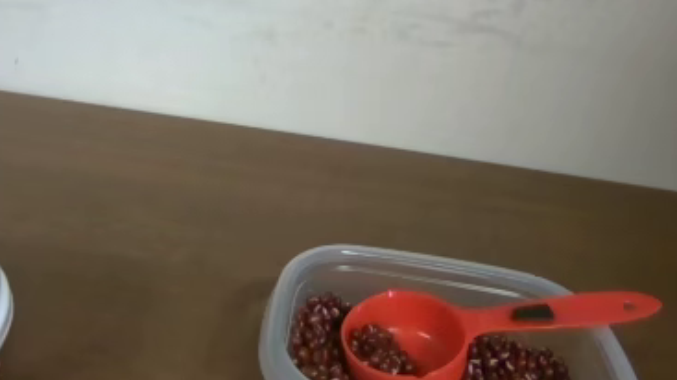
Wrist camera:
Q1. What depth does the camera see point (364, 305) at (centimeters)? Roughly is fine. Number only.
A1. 30

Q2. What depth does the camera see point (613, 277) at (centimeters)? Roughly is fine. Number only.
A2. 47

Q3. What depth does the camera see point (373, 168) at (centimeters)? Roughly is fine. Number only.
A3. 58

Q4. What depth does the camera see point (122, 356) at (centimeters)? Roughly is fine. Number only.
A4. 32

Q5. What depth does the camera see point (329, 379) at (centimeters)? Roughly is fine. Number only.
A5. 26

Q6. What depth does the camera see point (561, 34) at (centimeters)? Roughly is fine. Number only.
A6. 58

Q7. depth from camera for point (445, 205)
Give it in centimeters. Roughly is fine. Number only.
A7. 54

